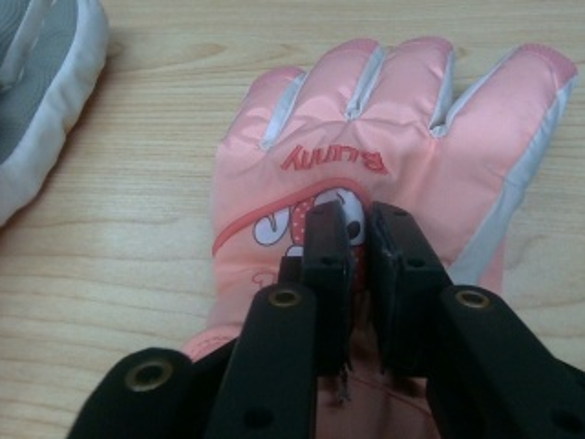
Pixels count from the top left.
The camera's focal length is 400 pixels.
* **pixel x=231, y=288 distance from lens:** 0.12 metres
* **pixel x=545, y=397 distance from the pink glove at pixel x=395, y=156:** 0.08 metres
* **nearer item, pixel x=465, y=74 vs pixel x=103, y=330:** pixel x=103, y=330
